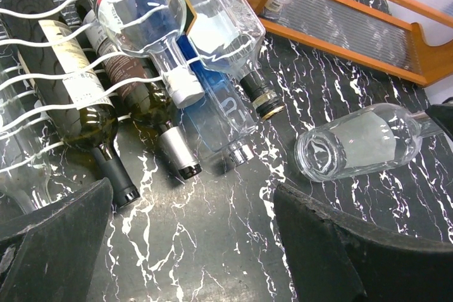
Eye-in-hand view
Prompt: How far left or right should I steer the arm to line up with the black cap @ (189, 171)? [metres] Number only. Count right as positive.
Response: -0.005

Prompt: Compute the lateral displacement of the dark bottle @ (147, 99) from the center of the fingertips. [metres] Number only. Use signs: + is right.
Response: -0.060

Prompt: remaining end effector advance to the dark bottle @ (147, 99)? [metres] Number only.
Response: 0.197

Prompt: What is the remaining forward travel for the fingers to reach the black cap @ (189, 171)? [metres] Number only.
Response: 0.126

